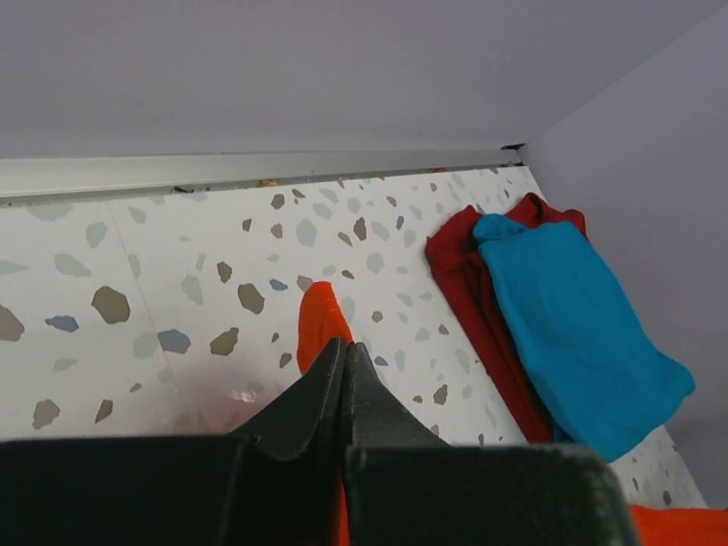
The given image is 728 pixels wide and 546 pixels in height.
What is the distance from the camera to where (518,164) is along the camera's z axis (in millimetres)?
613

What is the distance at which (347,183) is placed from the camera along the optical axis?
34.5 centimetres

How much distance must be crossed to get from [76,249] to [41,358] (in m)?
0.05

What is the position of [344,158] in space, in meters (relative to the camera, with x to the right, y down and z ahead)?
(-0.022, -0.097, 0.363)

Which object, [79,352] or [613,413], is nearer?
[79,352]

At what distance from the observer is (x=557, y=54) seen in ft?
1.29

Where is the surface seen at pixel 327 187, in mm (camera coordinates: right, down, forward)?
(-33, -66, 328)

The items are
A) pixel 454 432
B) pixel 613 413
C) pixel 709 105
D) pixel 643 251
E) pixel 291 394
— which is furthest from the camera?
pixel 643 251

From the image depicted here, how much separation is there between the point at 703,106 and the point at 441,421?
1.566 ft

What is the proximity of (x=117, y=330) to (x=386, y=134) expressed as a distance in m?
0.28

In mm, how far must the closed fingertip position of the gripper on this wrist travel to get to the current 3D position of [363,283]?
166

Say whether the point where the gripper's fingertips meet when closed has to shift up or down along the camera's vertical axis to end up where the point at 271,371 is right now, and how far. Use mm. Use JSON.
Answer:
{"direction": "down", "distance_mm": 28}

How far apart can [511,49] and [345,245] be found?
0.20 meters

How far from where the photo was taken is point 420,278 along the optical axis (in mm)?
354

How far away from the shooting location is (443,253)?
1.193 ft

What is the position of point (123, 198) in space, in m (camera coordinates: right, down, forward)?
(-0.129, -0.041, 0.229)

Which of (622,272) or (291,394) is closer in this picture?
(291,394)

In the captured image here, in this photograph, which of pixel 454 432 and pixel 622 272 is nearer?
pixel 454 432

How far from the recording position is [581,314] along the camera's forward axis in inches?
14.70

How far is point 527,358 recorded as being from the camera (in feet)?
1.12

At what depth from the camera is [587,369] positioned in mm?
355

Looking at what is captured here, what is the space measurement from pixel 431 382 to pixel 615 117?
45.2 cm

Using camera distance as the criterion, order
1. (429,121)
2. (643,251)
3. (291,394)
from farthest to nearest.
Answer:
(643,251), (429,121), (291,394)

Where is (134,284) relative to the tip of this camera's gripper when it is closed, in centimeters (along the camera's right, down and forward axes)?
(-10.8, -2.0, 6.8)

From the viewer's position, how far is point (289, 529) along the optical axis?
5.5 cm

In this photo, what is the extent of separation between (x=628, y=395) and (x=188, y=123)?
14.97 inches

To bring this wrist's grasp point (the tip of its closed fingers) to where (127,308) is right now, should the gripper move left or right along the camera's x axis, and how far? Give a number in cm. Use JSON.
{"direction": "left", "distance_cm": 10.8}
